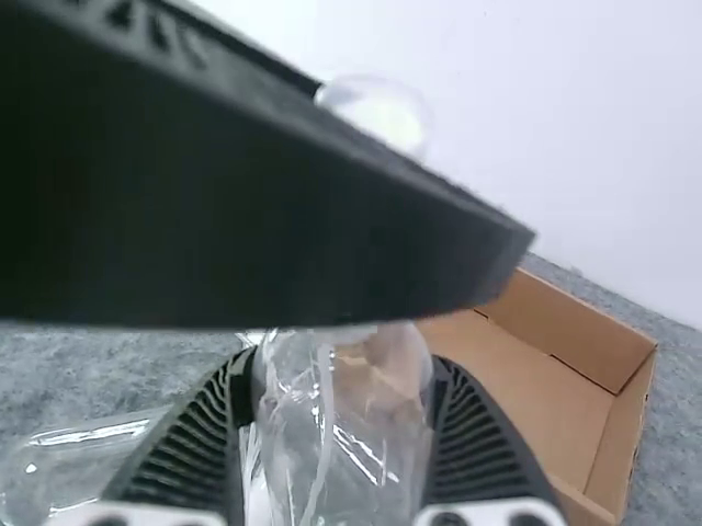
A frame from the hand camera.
Input: is the camera less than 5 cm away from the surface at (352, 379)
(Y/N)
Output: N
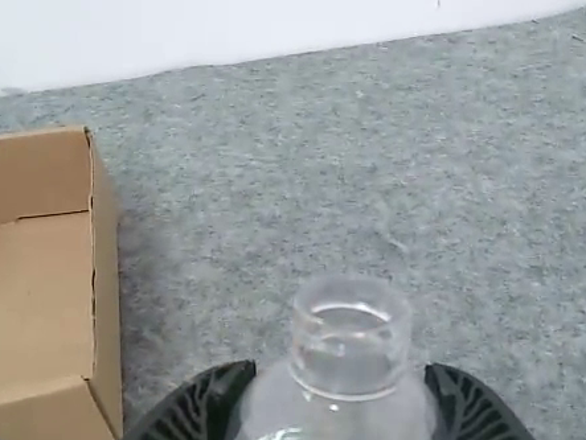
Input: is the camera less than 69 cm away from the surface at (222, 181)
(Y/N)
Output: Y
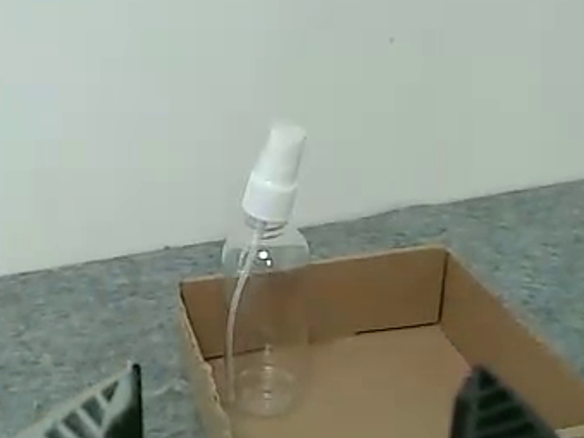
Input: is the camera less than 27 cm away from the white wall near (16, 9)
(Y/N)
Output: N
